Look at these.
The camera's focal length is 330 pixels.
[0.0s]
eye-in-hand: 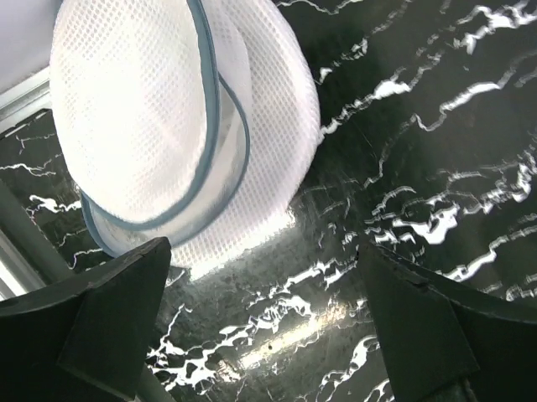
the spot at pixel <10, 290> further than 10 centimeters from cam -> yes
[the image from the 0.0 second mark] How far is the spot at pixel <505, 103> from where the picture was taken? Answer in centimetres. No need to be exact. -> 26 centimeters
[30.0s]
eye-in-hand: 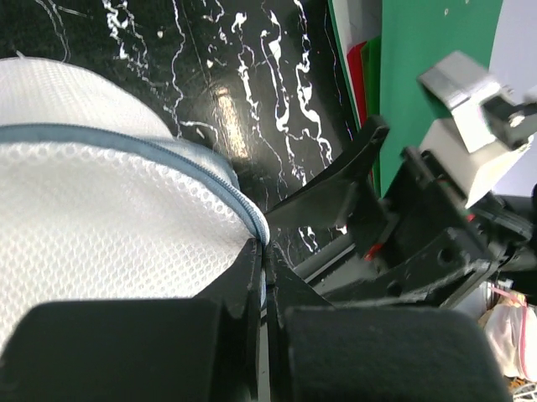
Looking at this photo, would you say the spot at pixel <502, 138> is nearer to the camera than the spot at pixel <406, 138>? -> yes
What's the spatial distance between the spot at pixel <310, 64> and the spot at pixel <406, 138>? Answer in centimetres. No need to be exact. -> 18 centimeters
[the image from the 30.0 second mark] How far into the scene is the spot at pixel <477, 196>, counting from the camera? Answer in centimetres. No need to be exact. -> 18 centimeters
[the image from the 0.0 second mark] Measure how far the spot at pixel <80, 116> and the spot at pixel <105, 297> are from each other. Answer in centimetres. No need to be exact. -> 17 centimeters
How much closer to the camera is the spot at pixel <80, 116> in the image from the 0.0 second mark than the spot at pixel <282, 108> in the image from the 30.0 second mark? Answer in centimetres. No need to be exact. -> 14 centimeters
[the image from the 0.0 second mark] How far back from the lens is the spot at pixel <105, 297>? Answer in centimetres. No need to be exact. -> 9 centimeters
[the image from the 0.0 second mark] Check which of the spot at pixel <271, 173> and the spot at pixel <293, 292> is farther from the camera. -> the spot at pixel <293, 292>
